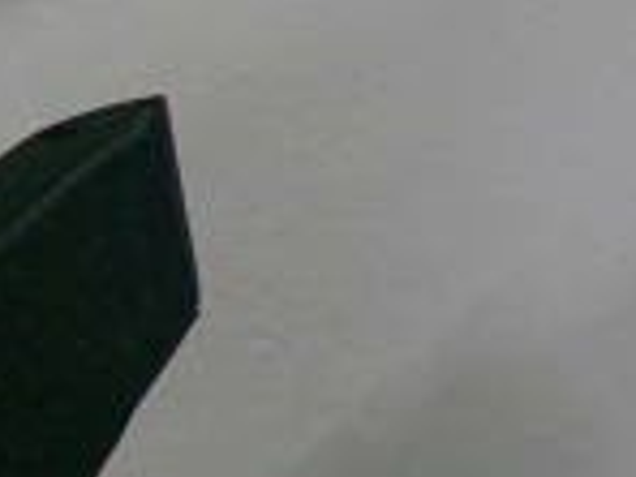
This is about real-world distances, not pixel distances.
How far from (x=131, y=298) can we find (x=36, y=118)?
0.093 metres

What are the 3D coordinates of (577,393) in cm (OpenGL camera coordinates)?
(4.0, -2.4, -14.1)

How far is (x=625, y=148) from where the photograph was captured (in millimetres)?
160

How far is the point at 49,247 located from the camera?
0.082m

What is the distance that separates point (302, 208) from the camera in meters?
0.162

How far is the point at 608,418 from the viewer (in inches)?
5.45

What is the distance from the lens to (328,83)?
174mm

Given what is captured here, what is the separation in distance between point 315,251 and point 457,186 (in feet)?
0.086

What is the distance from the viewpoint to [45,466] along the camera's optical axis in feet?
0.269

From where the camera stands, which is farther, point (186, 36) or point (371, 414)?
point (186, 36)

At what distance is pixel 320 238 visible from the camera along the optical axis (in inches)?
6.27

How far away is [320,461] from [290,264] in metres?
0.033

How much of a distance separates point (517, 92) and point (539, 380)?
5.5 cm

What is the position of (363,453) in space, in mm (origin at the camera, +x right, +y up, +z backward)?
(7, -31, -141)

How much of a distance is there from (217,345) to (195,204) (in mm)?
26

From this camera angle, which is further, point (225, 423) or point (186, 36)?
point (186, 36)

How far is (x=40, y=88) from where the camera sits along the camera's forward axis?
18.0 cm

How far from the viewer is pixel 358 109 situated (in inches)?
6.72

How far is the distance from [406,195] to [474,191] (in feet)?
0.039

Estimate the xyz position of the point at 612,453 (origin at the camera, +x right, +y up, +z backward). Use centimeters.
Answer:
(4.4, -3.2, -13.6)
